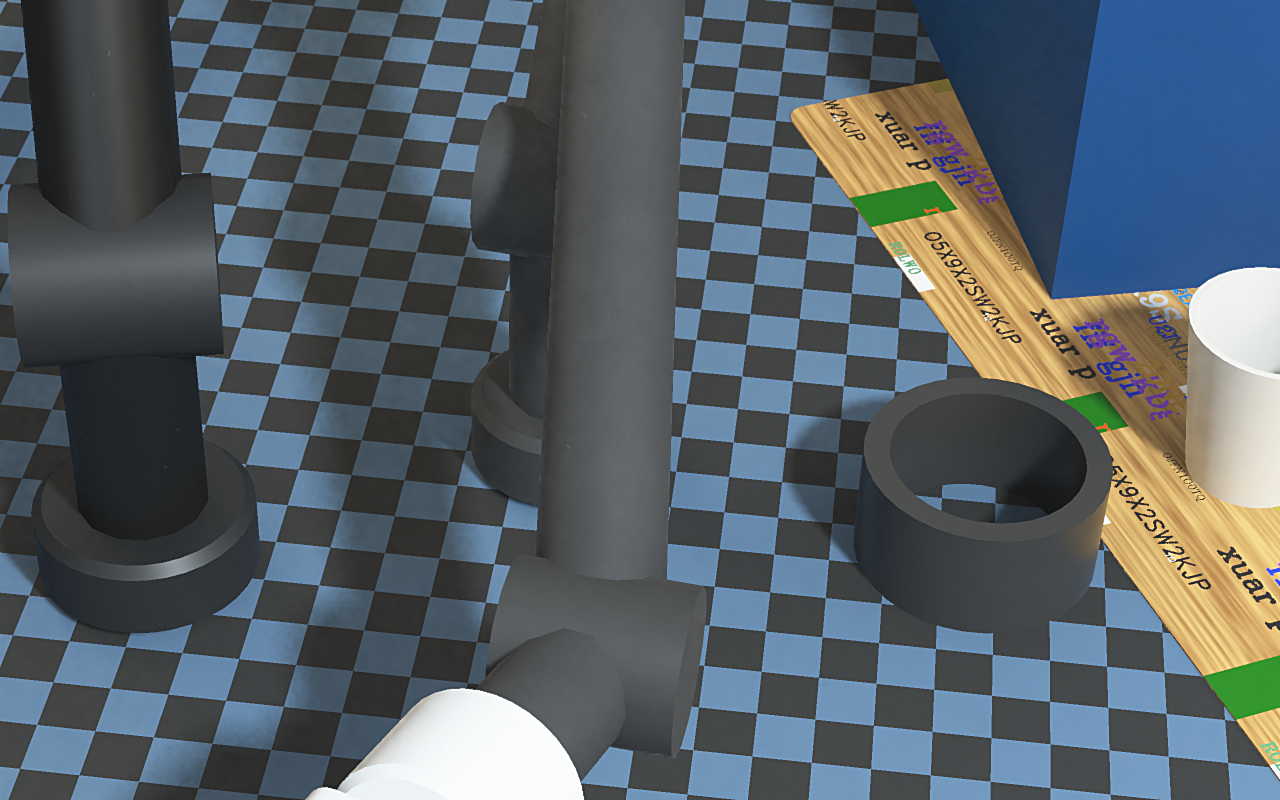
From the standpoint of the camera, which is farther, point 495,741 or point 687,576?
point 687,576

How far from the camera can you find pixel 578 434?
35.29 inches

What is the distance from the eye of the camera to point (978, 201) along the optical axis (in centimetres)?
126.0

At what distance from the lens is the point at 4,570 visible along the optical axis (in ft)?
3.453

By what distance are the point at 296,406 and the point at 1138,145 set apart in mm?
372

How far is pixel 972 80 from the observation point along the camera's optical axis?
1296mm

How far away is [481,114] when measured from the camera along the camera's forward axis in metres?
1.302

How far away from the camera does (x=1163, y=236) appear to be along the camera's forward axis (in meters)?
1.192

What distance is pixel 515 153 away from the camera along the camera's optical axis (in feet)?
3.299

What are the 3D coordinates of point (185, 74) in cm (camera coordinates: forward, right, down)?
(132.0, -22.0, -15.7)

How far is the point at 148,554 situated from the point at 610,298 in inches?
8.52

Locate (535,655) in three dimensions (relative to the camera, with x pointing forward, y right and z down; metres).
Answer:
(0.845, -0.032, 0.079)

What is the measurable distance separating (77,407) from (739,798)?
0.276 metres

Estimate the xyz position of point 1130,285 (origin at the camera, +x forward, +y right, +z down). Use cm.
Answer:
(120.7, 21.7, -5.1)

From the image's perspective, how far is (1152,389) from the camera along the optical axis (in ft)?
3.802

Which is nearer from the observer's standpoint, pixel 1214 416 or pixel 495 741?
pixel 495 741

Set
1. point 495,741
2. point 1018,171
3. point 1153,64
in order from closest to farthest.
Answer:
point 495,741
point 1153,64
point 1018,171

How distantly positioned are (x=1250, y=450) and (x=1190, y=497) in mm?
39

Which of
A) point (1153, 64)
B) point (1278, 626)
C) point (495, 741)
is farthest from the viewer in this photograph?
point (1153, 64)

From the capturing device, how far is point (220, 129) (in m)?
1.285

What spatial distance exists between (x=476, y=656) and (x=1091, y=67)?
35.5cm

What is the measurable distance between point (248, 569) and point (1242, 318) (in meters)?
0.412
